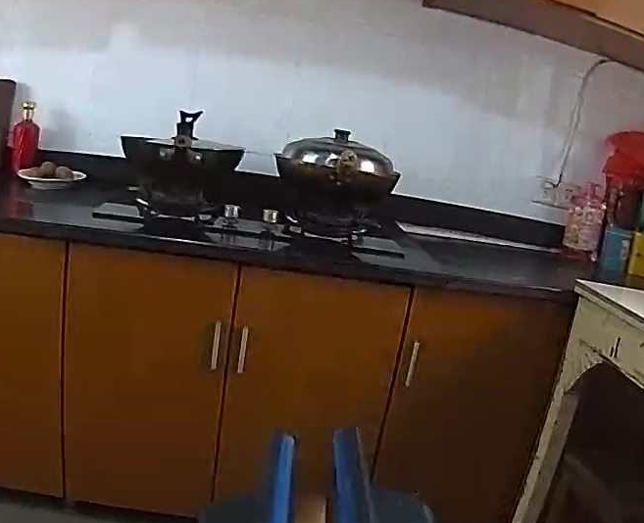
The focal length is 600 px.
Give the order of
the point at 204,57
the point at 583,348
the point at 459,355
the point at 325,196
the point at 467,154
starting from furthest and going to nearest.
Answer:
the point at 467,154
the point at 204,57
the point at 325,196
the point at 459,355
the point at 583,348

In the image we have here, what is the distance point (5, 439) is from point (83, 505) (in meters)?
0.271

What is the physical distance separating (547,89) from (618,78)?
29.2 centimetres

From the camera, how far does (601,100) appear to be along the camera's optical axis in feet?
6.059

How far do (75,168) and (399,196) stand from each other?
97.9 cm

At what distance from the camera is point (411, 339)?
133.4 centimetres

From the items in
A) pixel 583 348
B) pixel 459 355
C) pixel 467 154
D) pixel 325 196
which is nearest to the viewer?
pixel 583 348

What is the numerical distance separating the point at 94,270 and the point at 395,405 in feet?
2.432

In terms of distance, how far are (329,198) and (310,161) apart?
0.105 metres

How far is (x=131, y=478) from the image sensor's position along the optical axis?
1349 millimetres

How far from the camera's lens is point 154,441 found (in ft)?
4.358

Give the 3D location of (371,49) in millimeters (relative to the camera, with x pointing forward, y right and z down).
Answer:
(1738, 150, -638)

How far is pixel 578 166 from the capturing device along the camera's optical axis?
6.183ft

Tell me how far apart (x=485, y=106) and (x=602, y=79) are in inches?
17.95

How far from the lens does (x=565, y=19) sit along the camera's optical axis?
150.3cm

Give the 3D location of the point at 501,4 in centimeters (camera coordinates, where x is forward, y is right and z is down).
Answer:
(153.9, 50.1, -72.5)

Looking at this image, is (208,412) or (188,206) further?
(188,206)

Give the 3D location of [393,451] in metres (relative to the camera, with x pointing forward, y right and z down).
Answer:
(1.402, 0.173, 0.455)

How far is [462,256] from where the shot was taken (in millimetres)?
1533

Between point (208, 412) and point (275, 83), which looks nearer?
point (208, 412)

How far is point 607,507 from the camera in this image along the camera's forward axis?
1038mm

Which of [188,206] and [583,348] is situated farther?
[188,206]

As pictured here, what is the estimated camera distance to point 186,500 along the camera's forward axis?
54.39 inches
